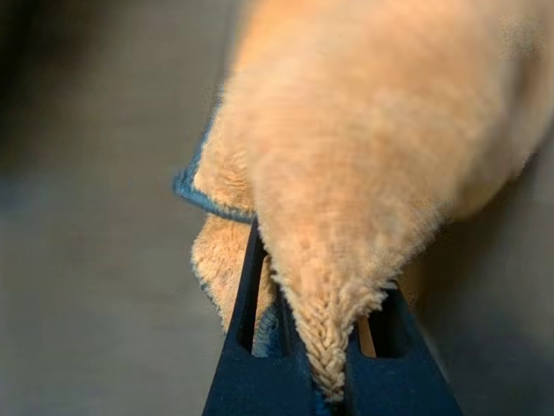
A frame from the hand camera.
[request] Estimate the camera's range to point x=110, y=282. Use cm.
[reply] 25.9 cm
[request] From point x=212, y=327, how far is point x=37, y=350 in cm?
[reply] 21.3 cm
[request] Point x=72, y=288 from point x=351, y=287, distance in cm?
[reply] 25.0 cm
